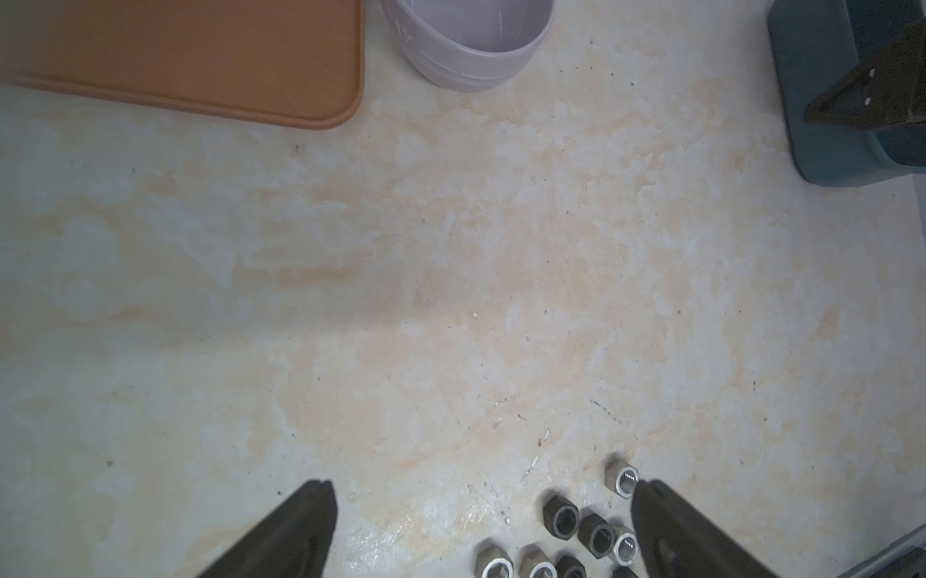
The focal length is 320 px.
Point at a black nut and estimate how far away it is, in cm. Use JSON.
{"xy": [561, 512], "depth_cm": 23.5}
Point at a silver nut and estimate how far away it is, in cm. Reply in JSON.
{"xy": [622, 476], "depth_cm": 26.2}
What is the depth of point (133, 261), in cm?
18.1
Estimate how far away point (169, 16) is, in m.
0.192
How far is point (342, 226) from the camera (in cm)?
21.6
